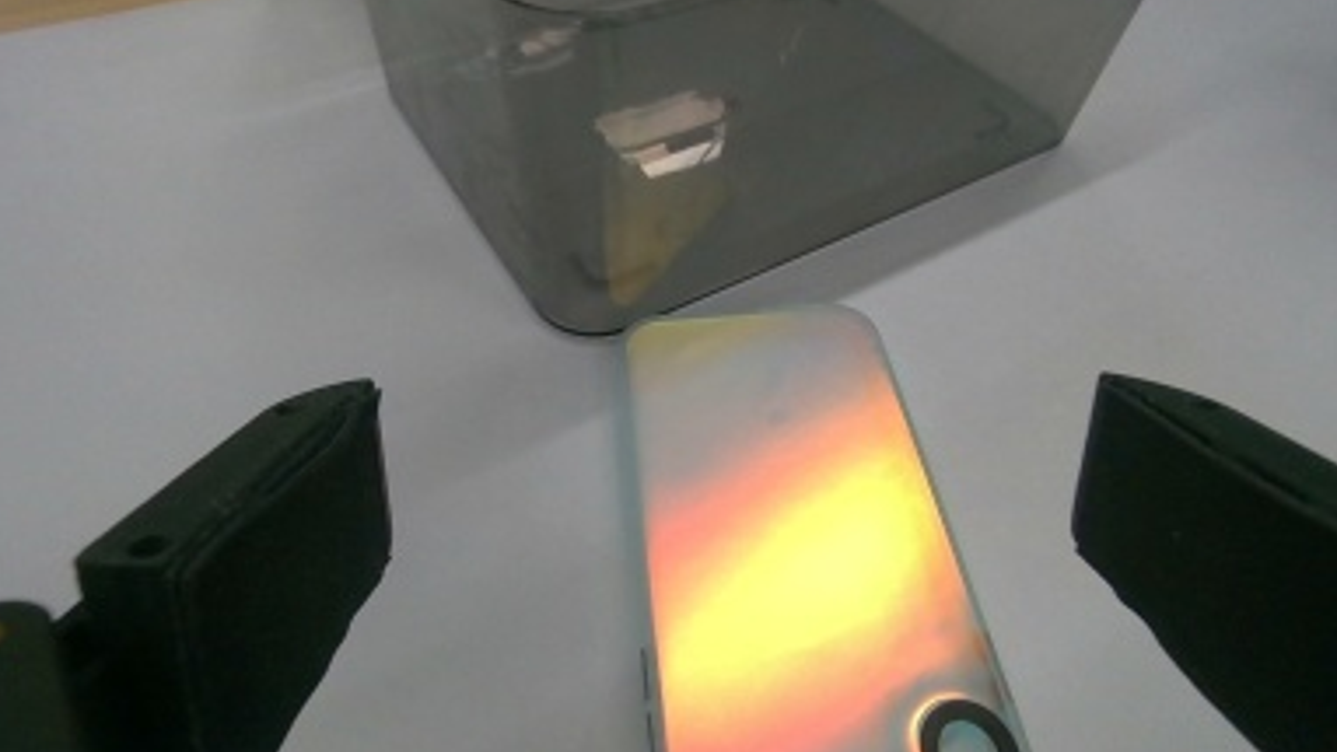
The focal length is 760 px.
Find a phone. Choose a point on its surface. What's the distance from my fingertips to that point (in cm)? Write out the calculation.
Where the fingertips would meet: pixel (716, 414), depth ≈ 11.4 cm
Phone: pixel (824, 673), depth ≈ 15.8 cm
Forward = object depth - fingertip depth = 15.8 - 11.4 = 4.4 cm
Right of the fingertips ≈ 2.6 cm
Down from the fingertips ≈ 5.7 cm
Total distance = √(forward² + right² + down²) = √(4.4² + 2.6² + 5.7²) = 7.7 cm
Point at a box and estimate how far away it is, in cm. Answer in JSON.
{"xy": [684, 106], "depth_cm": 17.5}
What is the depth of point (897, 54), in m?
0.201
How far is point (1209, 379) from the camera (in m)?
0.224
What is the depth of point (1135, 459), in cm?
8.4
